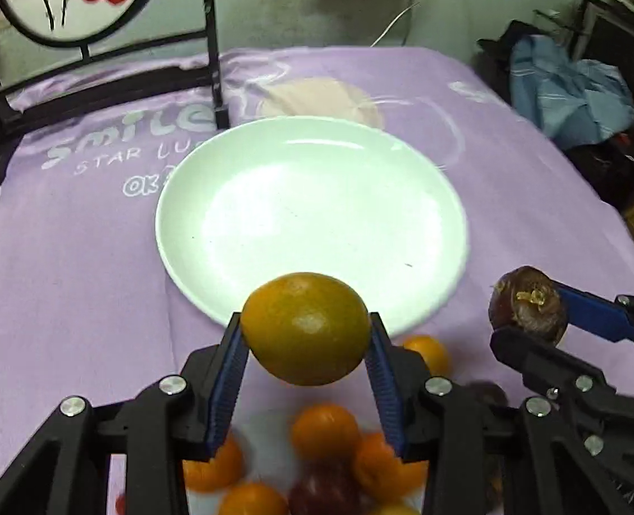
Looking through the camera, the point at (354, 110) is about 39.7 cm away.
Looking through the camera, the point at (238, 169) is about 32.3 cm away.
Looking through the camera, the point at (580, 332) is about 23.8 cm away.
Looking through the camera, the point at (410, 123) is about 39.6 cm away.
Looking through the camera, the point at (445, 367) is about 20.6 cm away.
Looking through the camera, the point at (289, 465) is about 18.5 cm away.
